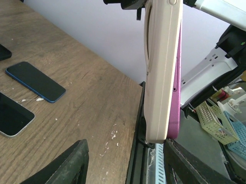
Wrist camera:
* **the cream case seen at column 161, row 69 left/right of gripper:** Right.
* **the cream case seen at column 161, row 69 observed depth:** 8.3 centimetres.
* **Fingers up or down in cam image for the cream case seen at column 161, row 69:** Up.
